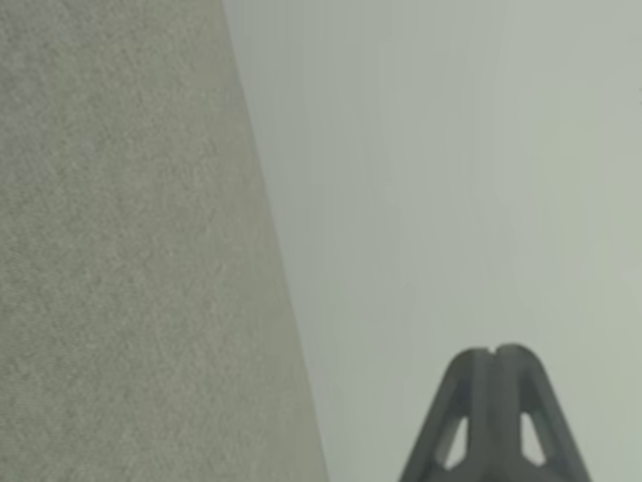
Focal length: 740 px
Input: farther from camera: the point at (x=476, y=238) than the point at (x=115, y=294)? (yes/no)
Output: Yes.
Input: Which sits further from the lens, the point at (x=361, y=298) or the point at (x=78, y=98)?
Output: The point at (x=361, y=298).
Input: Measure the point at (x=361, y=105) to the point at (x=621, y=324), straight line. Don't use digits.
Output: Thirty centimetres.
